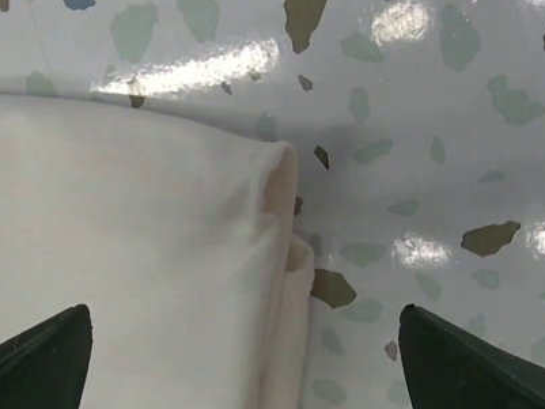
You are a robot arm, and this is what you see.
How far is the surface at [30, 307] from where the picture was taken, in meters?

about 0.26m

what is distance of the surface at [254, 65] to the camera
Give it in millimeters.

about 197mm

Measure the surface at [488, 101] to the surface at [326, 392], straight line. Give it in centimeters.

about 13cm

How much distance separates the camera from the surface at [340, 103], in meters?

about 0.19m

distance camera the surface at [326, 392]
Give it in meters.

about 0.23m

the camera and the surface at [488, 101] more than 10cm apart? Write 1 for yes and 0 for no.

1

